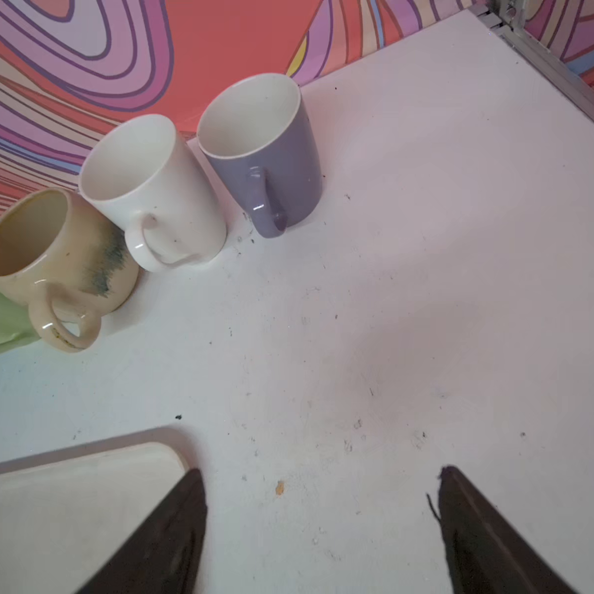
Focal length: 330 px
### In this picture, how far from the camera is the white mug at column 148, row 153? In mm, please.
274

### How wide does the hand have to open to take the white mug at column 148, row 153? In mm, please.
73

